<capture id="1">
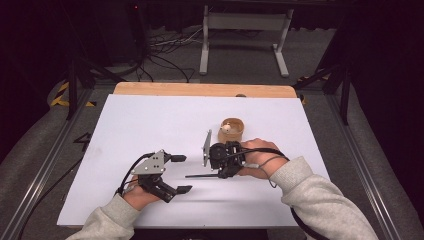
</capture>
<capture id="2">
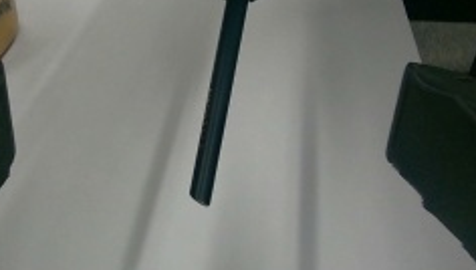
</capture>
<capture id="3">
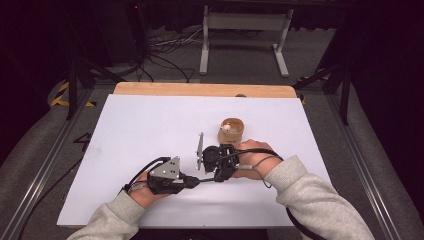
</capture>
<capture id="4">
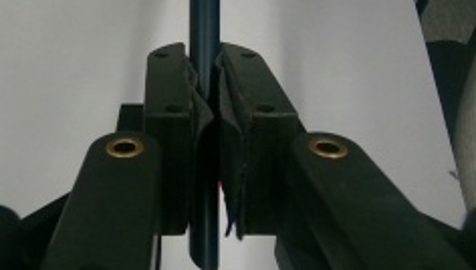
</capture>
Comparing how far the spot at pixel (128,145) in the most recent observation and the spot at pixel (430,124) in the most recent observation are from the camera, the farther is the spot at pixel (430,124) in the most recent observation.
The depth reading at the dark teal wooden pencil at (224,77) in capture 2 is 14 centimetres.
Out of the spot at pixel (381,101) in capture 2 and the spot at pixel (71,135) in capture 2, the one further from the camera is the spot at pixel (381,101) in capture 2.
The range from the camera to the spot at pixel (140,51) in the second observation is 28 centimetres.
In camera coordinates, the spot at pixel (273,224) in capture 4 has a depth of 9 centimetres.
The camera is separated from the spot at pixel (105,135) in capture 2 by 22 centimetres.
